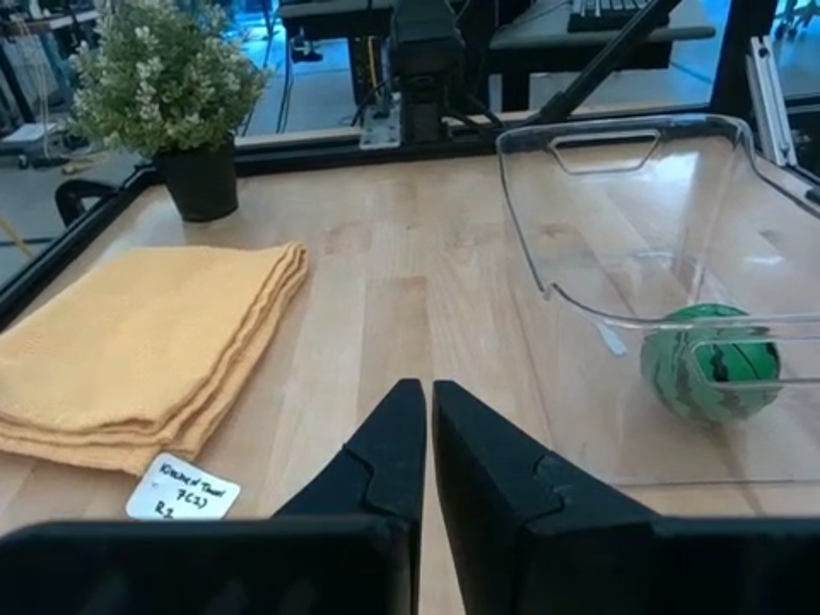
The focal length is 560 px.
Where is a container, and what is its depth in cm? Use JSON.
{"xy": [761, 392], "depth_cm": 26.4}
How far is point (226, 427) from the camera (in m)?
0.331
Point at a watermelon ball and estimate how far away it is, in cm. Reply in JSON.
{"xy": [745, 361], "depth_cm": 26.5}
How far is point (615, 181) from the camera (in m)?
0.571
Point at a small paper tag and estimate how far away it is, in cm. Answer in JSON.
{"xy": [180, 492], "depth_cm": 29.0}
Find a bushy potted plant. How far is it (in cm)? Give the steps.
Location: (173, 84)
Opposite edges: (80, 84), (240, 122)
Apparent size = √((240 - 80)² + (122 - 84)²) = 164 px
Real size ≈ 14.0 cm
Depth = focal length × real size / apparent size = 560 × 14.0 / 164 = 47.8 cm
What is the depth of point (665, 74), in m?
0.878
